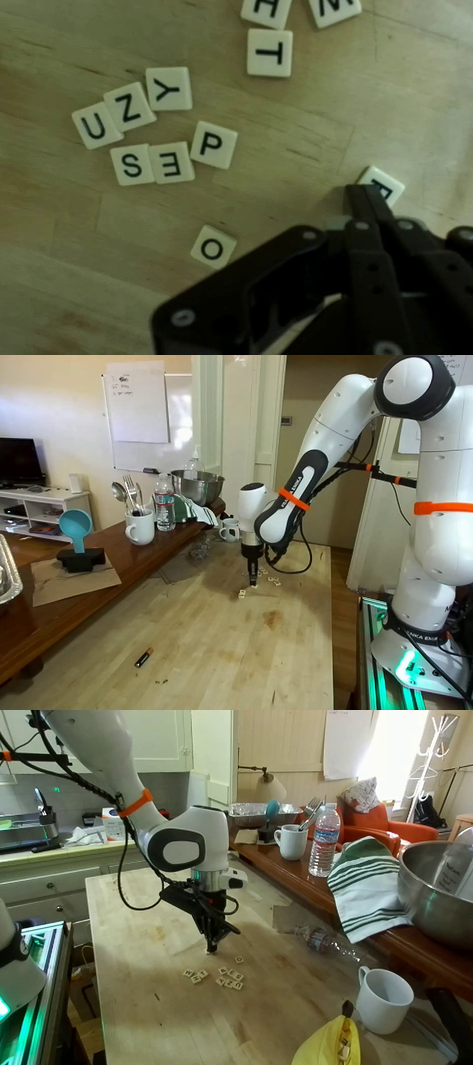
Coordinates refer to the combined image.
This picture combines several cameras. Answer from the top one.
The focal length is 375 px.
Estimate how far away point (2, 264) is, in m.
0.21
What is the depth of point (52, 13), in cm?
16.6
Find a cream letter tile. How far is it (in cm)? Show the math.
Pixel: (395, 186)
Edge pixels: (362, 171), (399, 197)
Size in the image = √((399 - 362)² + (197 - 171)²) = 45 px
Physical size ≈ 2.1 cm
Depth = focal length · physical size / size in the image = 375 · 2.1 / 45 = 17.5 cm
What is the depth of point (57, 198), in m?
0.19
